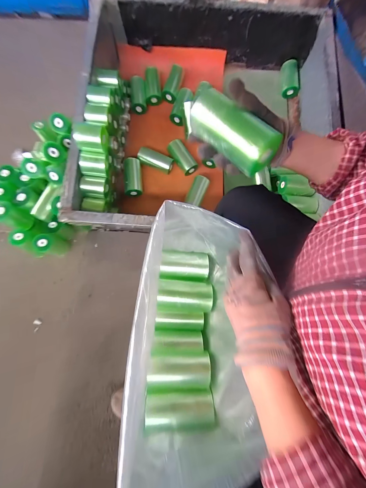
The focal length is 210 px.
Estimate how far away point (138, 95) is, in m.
0.794
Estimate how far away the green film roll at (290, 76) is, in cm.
85.3
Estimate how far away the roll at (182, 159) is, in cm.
77.3
